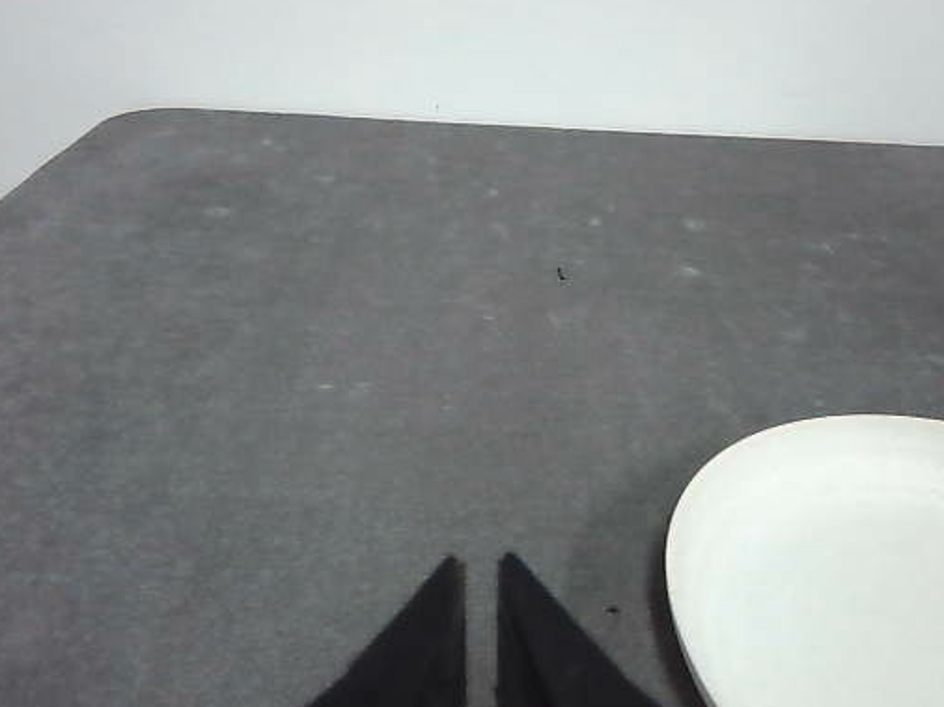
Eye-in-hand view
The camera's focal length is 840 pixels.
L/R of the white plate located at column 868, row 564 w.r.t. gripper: right
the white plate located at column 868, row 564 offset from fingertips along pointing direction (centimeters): 15.2
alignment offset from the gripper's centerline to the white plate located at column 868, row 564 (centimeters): right by 13.4 / down by 9.5
